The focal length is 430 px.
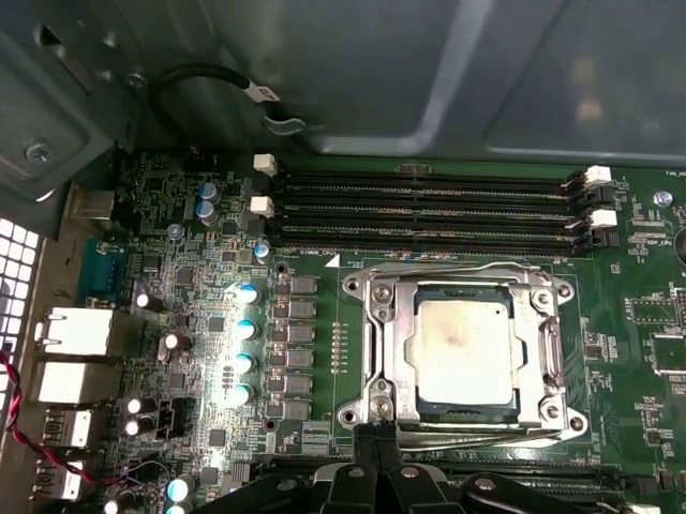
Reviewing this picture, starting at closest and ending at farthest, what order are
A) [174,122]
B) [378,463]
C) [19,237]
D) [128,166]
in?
[378,463], [19,237], [174,122], [128,166]

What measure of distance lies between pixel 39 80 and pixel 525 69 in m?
0.15

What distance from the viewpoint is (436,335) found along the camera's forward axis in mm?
176

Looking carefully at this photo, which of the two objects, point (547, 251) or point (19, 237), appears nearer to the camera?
point (19, 237)

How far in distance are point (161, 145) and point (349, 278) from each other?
11.0cm

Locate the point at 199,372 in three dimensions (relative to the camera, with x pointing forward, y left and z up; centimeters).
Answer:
(17.9, 6.0, -4.6)

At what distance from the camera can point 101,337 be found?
15.4cm

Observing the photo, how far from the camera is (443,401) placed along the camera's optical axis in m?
0.17

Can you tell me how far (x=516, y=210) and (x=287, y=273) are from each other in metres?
0.11

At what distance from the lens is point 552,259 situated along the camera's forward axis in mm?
192

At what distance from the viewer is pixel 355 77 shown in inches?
6.25

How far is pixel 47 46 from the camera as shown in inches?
4.58

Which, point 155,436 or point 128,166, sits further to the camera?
point 128,166

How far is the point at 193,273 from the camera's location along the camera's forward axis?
0.621 feet

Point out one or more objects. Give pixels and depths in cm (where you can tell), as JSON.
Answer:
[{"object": "cpu cover", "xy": [547, 347], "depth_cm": 17.7}, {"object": "thin wire lever", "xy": [472, 269]}, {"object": "grey case wall", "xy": [429, 75], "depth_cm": 15.6}]

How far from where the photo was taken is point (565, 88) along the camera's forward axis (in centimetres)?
15.4

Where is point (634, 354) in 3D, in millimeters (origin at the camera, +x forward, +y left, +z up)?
(182, -127, -40)

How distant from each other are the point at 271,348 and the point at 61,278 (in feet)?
0.28
